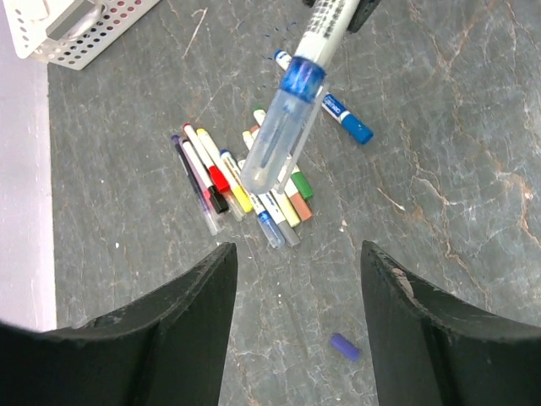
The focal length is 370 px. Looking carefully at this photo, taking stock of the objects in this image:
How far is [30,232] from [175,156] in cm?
31.0

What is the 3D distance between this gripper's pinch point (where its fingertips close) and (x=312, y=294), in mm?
253

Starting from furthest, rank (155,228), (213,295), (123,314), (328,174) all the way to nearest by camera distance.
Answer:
(155,228)
(328,174)
(213,295)
(123,314)

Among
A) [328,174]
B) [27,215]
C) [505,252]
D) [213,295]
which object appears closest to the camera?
[213,295]

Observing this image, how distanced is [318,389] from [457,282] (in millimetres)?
184

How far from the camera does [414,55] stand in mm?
338

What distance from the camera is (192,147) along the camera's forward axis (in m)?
0.456

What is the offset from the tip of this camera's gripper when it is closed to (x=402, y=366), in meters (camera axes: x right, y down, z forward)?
(0.020, 0.019, -0.066)

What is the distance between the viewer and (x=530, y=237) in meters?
0.287

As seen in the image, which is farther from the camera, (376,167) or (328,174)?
(328,174)

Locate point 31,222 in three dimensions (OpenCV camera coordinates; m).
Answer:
(-0.383, 0.031, 0.619)

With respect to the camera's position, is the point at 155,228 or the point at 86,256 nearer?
the point at 155,228

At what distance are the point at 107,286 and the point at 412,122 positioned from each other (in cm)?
46.9

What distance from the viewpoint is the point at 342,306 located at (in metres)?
0.369

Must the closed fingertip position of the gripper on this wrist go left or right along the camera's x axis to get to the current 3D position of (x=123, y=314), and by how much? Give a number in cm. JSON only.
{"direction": "left", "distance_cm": 4.4}

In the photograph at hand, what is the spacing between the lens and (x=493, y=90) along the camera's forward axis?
30.4 cm

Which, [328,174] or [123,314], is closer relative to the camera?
[123,314]

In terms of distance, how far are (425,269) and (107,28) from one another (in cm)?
51.3

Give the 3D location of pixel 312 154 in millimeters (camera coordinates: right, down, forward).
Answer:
(45, -52, 390)

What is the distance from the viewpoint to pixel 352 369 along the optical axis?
36.3cm

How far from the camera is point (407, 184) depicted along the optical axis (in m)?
0.340

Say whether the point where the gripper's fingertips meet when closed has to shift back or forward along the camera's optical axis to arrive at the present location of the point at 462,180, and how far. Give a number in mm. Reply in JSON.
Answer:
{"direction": "forward", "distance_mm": 166}

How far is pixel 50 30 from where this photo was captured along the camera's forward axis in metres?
0.491

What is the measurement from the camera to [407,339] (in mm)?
79

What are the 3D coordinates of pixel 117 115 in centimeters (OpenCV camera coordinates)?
(-21.9, -12.6, 54.5)

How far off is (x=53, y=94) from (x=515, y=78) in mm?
653

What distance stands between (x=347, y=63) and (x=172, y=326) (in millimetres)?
355
